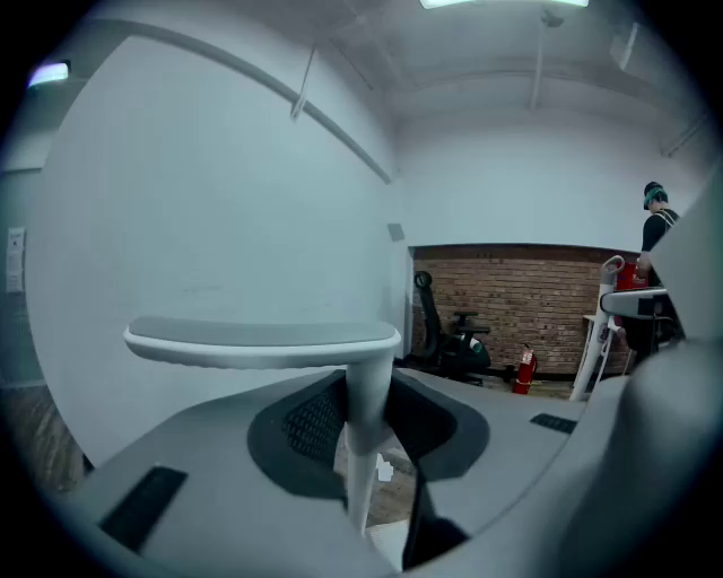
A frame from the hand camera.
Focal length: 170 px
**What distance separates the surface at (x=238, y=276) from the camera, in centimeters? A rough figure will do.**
60 cm.

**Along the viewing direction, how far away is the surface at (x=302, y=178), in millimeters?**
800 mm.

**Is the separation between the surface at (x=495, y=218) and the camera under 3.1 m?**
Yes.

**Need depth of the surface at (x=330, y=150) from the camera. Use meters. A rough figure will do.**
0.94 m.

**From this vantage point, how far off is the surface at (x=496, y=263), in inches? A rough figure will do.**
59 in.

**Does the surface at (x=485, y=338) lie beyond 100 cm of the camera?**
Yes.

